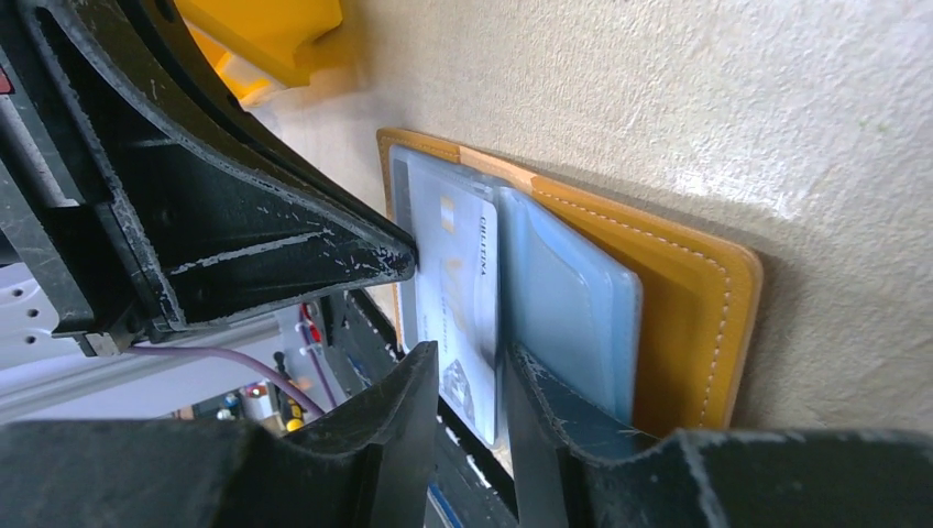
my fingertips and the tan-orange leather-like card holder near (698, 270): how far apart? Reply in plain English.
Distance from the claw tips to the tan-orange leather-like card holder near (698, 270) is estimated at 3.2 in.
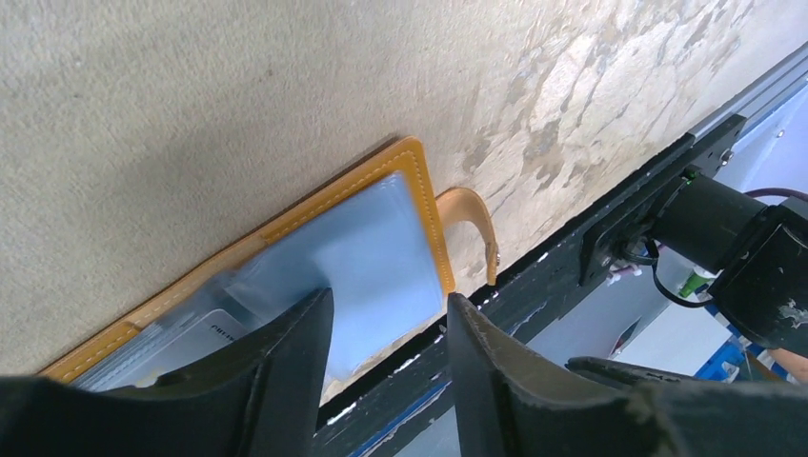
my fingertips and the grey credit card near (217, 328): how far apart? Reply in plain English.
Distance from the claw tips to the grey credit card near (217, 328) is estimated at 2.2 in.
